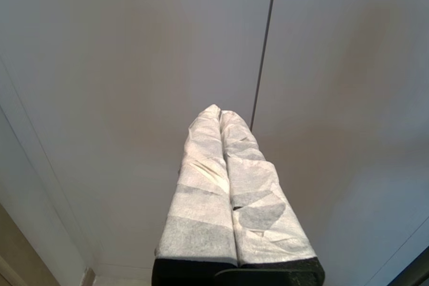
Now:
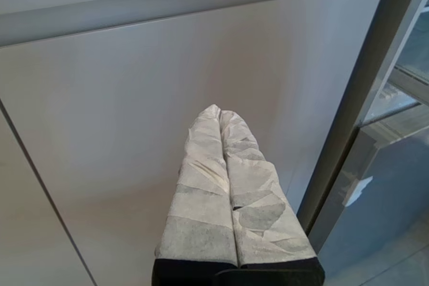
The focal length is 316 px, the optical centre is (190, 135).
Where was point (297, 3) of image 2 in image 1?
out of view
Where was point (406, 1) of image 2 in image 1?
out of view
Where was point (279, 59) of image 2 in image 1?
[387, 45]
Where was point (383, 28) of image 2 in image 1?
out of view
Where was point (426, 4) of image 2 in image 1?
out of view
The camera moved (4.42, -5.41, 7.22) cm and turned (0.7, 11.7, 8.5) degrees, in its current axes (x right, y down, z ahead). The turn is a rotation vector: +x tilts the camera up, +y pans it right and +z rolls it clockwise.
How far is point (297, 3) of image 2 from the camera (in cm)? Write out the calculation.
Match in image 1: out of view, so can't triangulate
Depth: about 38.0 cm
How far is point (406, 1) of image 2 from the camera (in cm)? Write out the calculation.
Match in image 1: out of view, so can't triangulate
Depth: about 45.0 cm
